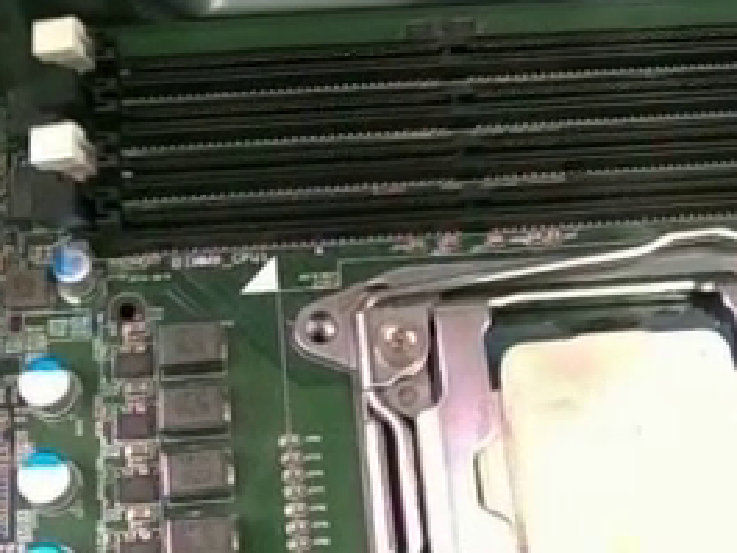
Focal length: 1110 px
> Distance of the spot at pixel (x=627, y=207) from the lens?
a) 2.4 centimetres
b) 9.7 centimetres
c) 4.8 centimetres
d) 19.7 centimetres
d)
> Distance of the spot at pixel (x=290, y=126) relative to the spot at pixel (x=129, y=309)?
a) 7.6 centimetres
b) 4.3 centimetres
b)
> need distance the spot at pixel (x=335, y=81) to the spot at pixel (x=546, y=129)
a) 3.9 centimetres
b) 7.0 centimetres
a)
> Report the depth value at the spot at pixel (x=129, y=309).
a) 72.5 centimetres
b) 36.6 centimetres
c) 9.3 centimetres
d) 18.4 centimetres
d)
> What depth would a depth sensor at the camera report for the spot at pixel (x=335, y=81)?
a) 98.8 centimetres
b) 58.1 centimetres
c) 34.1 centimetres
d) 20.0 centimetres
d)
